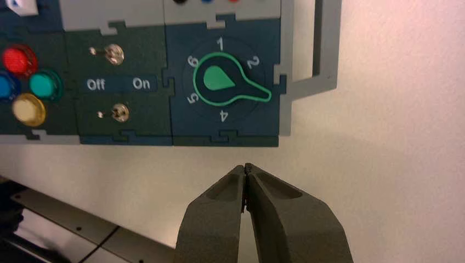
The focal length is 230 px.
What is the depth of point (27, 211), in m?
0.464
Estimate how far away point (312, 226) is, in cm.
7.2
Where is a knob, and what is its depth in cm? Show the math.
Pixel: (219, 79)
Opposite edges: (211, 105), (244, 70)
Apparent size = sqrt((244 - 211)^2 + (105 - 70)^2) = 48 px
Physical size: about 3.7 cm
Depth = focal length * physical size / apparent size = 230 * 3.7 / 48 = 17.7 cm
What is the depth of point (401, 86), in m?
0.267
